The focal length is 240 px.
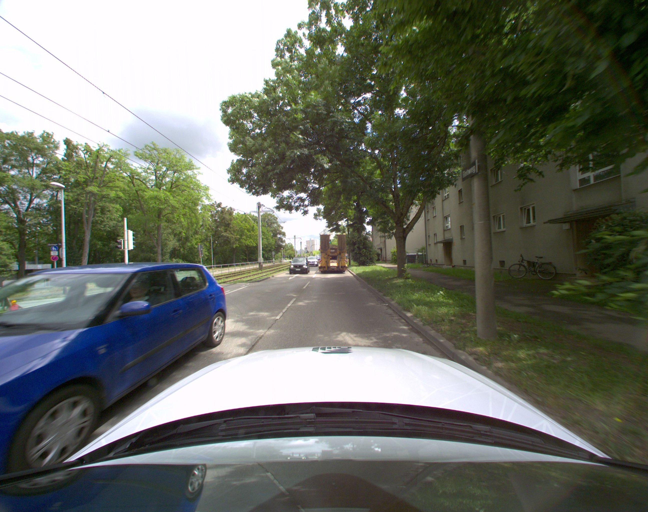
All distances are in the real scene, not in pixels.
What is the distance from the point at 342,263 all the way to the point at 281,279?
655 centimetres

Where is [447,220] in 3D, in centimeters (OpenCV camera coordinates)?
(1108, -310, 2259)

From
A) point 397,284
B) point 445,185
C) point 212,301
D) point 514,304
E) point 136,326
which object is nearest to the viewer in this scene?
point 136,326

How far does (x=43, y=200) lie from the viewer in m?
23.9

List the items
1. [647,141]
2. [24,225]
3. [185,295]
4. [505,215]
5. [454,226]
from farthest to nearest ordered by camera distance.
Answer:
[24,225], [454,226], [505,215], [185,295], [647,141]

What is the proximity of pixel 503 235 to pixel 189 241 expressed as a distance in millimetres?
41778

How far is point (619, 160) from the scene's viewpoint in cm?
222

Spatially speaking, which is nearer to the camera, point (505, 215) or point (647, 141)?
point (647, 141)

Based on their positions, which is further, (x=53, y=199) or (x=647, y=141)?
(x=53, y=199)

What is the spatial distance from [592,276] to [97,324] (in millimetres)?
4155

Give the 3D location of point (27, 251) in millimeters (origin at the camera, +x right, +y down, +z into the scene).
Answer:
(-33340, -344, 26825)

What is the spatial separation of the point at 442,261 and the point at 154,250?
34164 mm

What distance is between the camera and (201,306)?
12.2 ft

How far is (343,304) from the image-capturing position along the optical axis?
7746mm

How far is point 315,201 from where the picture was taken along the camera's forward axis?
590 inches

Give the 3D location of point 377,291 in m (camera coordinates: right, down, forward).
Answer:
(1.96, 1.44, 9.72)

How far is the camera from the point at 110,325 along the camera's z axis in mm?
2298

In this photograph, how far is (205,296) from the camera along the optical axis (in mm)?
3852

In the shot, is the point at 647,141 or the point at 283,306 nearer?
the point at 647,141

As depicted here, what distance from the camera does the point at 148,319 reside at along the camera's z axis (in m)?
2.68

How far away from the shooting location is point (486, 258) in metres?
3.86

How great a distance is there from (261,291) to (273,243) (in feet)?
229

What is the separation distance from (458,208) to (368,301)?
1522cm
